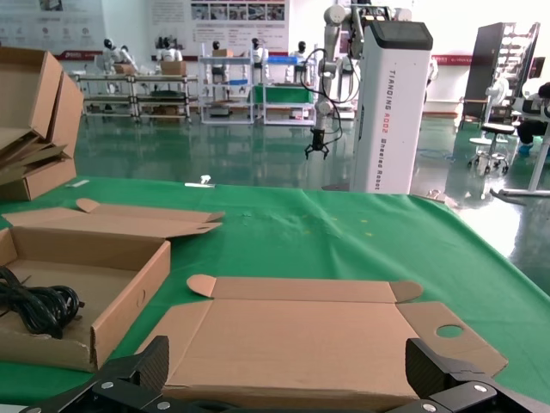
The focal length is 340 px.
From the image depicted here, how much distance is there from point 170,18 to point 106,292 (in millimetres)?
6700

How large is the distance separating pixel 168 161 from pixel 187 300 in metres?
3.485

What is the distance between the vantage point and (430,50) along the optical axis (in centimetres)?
173.4

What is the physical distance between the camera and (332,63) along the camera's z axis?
8.437 ft

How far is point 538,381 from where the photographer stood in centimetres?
35.5

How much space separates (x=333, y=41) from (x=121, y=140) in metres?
3.218

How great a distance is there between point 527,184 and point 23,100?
4.107 meters

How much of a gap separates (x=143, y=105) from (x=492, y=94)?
5327mm

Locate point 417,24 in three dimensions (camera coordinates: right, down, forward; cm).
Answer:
(77.8, -101.3, 184.4)

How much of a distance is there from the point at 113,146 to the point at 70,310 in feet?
14.158

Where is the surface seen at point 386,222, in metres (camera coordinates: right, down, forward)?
(0.242, 0.033, 0.741)

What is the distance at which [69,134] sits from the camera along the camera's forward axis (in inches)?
32.44

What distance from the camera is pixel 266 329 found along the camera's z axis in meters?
0.391

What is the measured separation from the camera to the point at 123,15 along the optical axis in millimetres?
5857

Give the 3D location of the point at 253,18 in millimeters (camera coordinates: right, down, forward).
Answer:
(-403, -3357, 5938)

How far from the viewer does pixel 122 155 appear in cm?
383.8

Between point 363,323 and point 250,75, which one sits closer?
point 363,323

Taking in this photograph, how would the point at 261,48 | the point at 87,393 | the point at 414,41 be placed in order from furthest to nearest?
the point at 261,48 > the point at 414,41 > the point at 87,393

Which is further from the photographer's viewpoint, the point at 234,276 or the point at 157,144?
the point at 157,144

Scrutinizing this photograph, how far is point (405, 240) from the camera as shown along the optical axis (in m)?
0.666

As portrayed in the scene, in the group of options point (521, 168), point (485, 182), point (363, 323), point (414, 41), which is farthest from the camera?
point (521, 168)

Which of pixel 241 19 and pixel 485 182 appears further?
pixel 241 19

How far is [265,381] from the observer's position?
30.0cm
